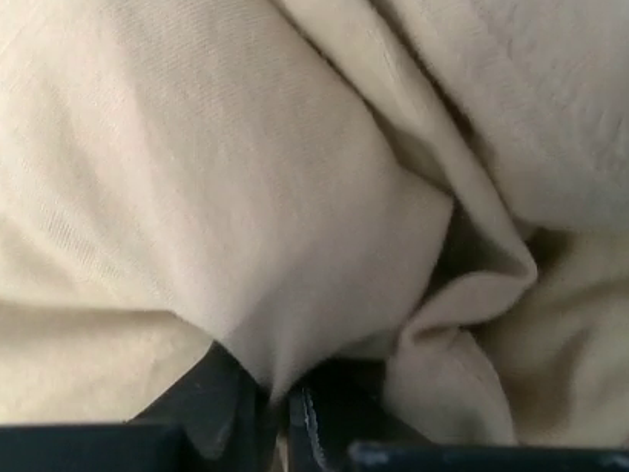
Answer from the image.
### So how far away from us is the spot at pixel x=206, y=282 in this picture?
10.0 centimeters

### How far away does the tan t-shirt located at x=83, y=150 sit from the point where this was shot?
10.7 centimeters

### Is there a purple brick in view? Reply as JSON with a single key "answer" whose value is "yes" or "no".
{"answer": "no"}

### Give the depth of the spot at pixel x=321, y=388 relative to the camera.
9.2 centimeters

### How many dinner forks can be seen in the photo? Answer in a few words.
No forks.

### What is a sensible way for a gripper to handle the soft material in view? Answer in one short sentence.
Pinch a raised fold firmly and lift slowly so it doesn't slip or snag.

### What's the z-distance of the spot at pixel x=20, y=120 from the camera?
11.0 centimeters

